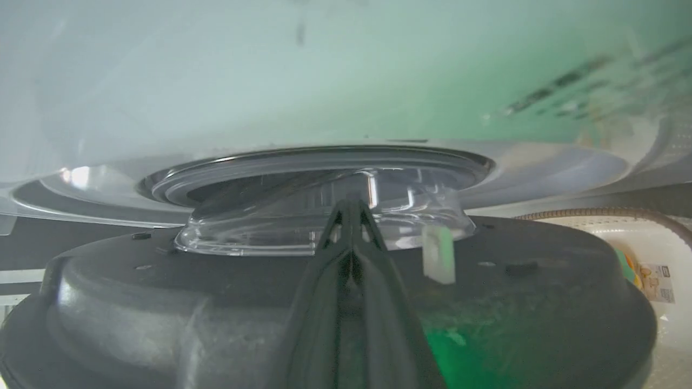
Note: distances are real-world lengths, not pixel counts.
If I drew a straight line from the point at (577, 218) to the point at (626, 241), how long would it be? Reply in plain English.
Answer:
Around 13.9 cm, point to point.
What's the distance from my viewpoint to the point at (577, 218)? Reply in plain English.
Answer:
The depth is 34.3 cm.
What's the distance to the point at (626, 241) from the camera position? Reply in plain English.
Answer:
I'd say 38.9 cm.
